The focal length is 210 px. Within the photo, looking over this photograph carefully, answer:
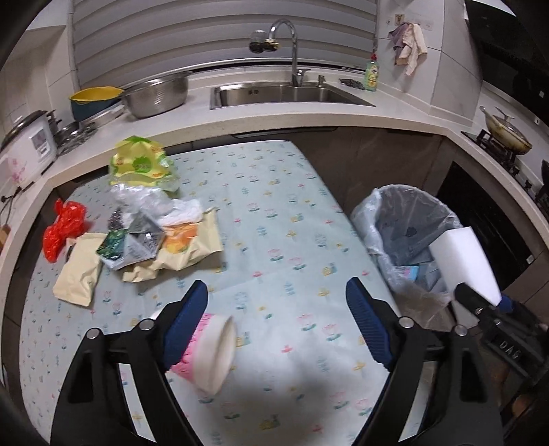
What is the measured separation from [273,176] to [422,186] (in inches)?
36.39

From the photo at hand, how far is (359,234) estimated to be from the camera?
0.312 m

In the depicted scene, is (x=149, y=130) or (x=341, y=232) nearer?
(x=341, y=232)

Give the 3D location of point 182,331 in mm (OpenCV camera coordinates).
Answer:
(-40, 46, 75)

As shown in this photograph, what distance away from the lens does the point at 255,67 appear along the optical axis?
82.9 cm

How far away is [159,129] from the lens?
1.458ft

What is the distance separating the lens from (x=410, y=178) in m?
0.824

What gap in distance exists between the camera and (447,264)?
0.148 meters

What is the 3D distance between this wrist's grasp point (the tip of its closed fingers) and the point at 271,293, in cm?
11.6

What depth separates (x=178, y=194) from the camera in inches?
14.31

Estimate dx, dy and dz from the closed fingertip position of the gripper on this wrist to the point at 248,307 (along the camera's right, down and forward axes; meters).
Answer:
(-0.030, 0.061, 0.093)

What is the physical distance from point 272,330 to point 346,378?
96 mm

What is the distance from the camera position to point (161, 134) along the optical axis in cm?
42.7

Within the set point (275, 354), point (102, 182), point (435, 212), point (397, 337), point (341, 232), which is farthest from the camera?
point (102, 182)

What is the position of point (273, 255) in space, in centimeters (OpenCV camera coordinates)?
(-0.2, 4.3, 27.4)

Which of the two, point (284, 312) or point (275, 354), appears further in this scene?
point (284, 312)

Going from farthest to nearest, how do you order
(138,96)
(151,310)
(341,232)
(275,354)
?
(138,96)
(341,232)
(151,310)
(275,354)

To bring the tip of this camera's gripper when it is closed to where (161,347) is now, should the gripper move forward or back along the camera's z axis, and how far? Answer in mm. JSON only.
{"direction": "back", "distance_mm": 71}

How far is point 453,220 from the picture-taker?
0.326m

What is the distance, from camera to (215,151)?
1.555 feet

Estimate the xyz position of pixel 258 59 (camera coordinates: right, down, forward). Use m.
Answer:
(-0.084, -0.806, 0.818)

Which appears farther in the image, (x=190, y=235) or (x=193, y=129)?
(x=193, y=129)

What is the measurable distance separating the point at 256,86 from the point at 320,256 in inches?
34.67

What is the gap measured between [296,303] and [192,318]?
16.1cm

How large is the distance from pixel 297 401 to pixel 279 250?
18.8 cm

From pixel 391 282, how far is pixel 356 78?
1.203 metres

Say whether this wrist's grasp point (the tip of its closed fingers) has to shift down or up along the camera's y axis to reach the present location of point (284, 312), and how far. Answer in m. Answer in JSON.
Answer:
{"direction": "down", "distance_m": 0.065}
